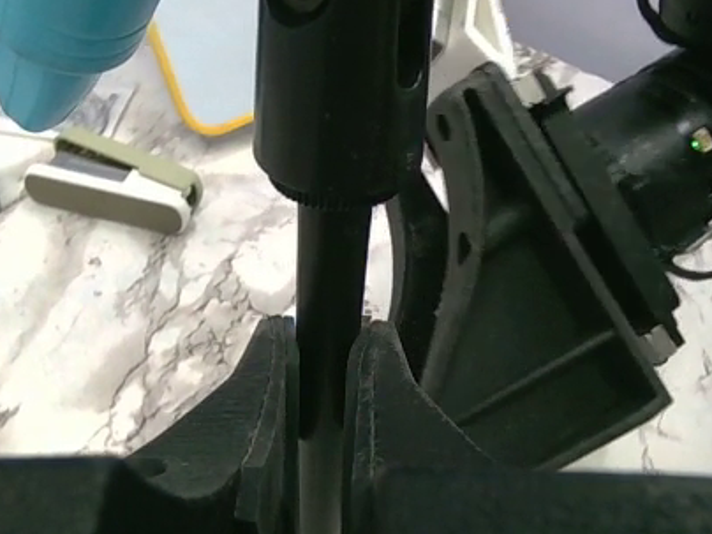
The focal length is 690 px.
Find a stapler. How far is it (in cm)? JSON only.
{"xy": [97, 177], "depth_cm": 43.1}
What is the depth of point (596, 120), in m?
0.215
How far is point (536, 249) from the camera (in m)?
0.180
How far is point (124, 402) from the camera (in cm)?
36.3
